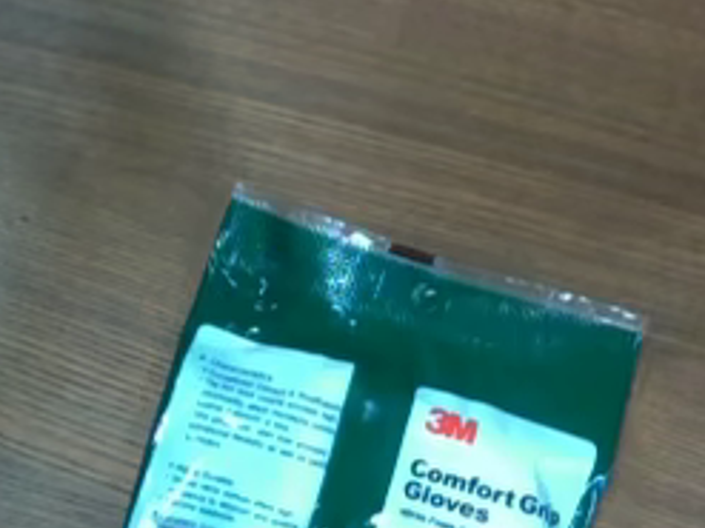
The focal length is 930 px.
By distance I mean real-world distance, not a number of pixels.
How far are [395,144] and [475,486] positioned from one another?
4.65 inches

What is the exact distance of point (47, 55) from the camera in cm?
32.0

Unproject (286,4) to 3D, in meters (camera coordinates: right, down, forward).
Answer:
(-0.024, -0.090, 0.335)

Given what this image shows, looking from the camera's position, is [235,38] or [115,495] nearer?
[115,495]

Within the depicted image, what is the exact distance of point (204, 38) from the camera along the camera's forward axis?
328 mm

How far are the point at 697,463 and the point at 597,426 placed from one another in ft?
0.115

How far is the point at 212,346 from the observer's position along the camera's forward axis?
0.295 meters

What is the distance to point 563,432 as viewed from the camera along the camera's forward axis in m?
0.301

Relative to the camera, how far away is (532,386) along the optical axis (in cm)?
30.4

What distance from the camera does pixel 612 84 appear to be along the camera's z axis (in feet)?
1.113

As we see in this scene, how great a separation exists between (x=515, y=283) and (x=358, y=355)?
0.193 ft

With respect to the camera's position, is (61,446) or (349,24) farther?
(349,24)

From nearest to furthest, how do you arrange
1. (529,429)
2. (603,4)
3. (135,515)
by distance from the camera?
(135,515) → (529,429) → (603,4)

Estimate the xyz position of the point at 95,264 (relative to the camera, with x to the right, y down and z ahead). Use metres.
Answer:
(-0.085, 0.000, 0.301)

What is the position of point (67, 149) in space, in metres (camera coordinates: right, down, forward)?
(-0.097, -0.038, 0.311)

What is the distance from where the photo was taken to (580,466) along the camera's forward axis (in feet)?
0.978

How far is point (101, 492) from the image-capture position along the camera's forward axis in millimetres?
281

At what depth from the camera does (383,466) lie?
28.9 cm

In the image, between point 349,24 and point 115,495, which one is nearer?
point 115,495

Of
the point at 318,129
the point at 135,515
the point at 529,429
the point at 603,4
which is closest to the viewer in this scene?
the point at 135,515

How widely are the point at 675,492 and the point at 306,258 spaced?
0.464ft

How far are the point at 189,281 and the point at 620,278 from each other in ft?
0.473

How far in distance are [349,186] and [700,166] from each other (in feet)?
0.401
